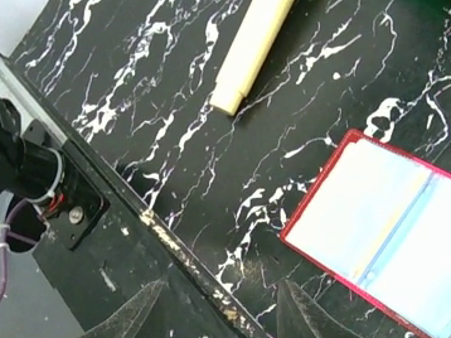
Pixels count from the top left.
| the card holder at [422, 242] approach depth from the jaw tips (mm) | 127 |
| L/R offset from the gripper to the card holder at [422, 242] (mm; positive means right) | 134 |
